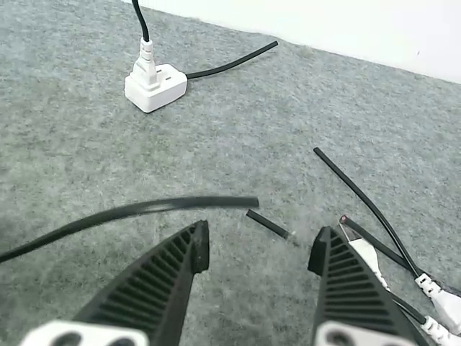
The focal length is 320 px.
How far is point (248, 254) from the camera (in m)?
0.202
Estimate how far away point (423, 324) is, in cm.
19.2
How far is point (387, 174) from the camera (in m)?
0.267
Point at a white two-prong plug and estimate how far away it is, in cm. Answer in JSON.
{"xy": [153, 86], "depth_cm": 25.4}
